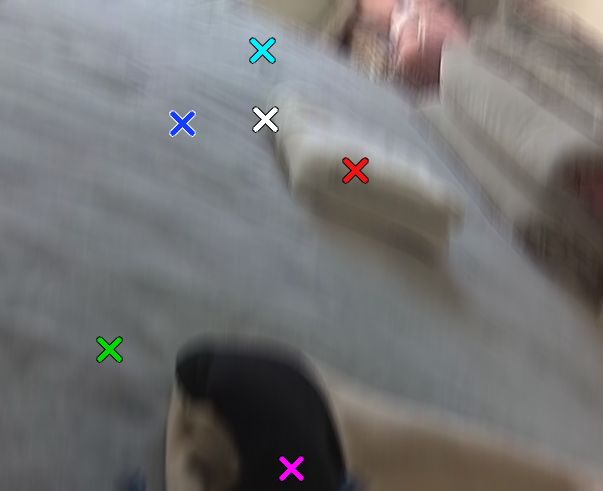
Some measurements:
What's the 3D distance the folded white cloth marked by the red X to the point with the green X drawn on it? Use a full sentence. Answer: Measured in 3D, the distance from the folded white cloth marked by the red X to the point with the green X drawn on it is 12.0 inches.
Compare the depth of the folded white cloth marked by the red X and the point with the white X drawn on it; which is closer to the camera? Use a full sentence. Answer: Between the folded white cloth marked by the red X and the point with the white X drawn on it, the one more in the foreground is the folded white cloth marked by the red X.
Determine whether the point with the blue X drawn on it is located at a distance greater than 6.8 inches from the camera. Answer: Yes.
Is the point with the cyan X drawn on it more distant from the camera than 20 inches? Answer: Yes.
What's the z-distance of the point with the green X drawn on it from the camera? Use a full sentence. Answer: The point with the green X drawn on it is at a depth of 7.8 inches.
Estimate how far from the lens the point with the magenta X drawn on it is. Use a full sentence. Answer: The point with the magenta X drawn on it appears at a camera distance of 5.4 inches.
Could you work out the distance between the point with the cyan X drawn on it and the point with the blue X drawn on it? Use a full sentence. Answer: The straight-line distance between the point with the cyan X drawn on it and the point with the blue X drawn on it is 21.2 inches.
